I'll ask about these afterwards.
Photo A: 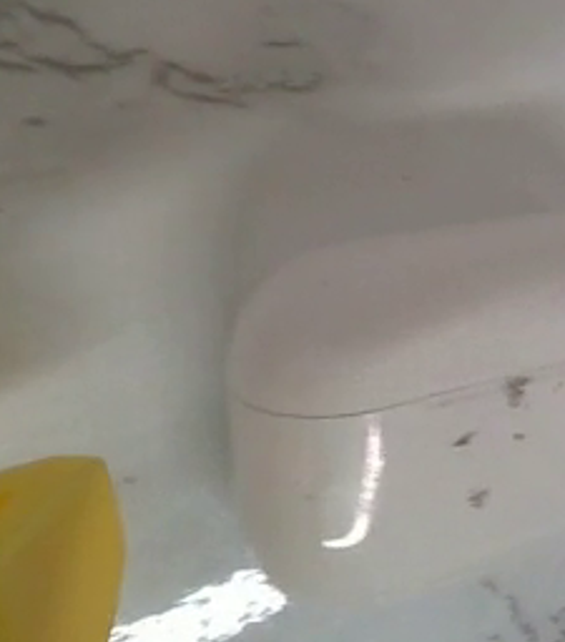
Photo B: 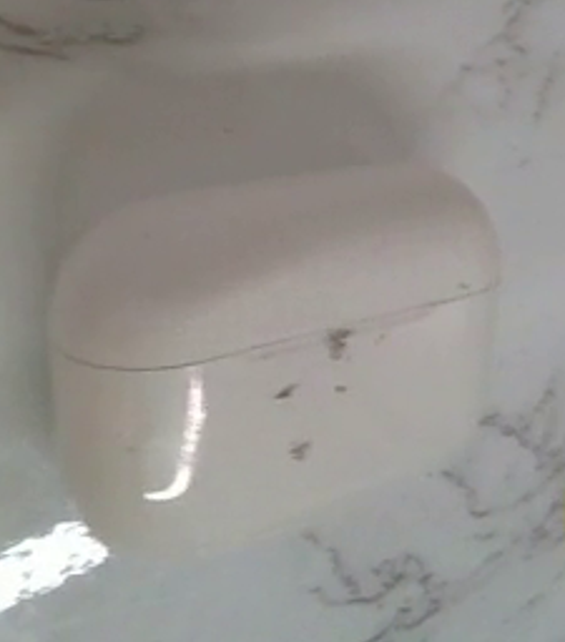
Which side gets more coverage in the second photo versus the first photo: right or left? right
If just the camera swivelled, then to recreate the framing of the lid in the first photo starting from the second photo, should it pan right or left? left
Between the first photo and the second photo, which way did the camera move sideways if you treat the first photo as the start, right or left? right
